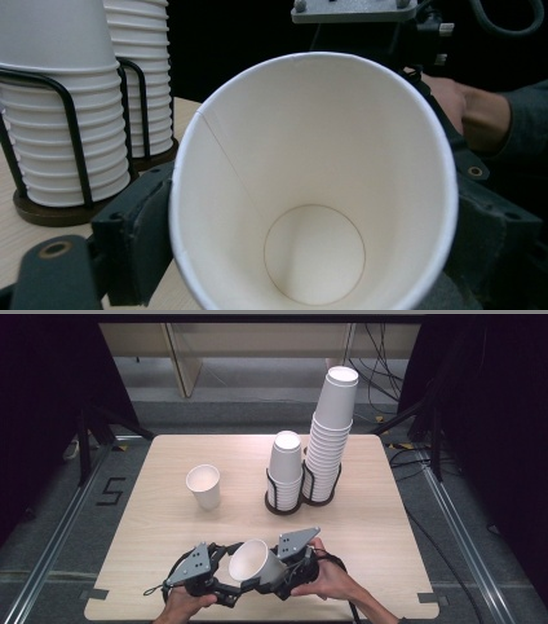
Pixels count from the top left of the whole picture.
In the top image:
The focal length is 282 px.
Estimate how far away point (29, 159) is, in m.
0.229
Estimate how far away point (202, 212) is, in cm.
8.7
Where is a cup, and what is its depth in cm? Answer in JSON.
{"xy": [310, 161], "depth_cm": 11.5}
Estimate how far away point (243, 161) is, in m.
0.106
